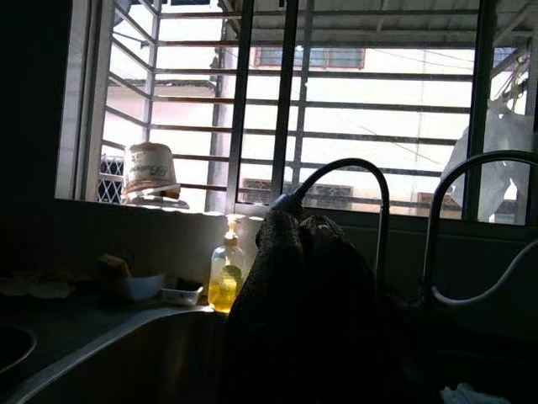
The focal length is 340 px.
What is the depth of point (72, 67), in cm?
84.9
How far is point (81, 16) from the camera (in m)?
0.868
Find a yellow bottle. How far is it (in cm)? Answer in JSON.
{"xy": [227, 278], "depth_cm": 62.4}
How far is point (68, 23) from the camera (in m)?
0.837
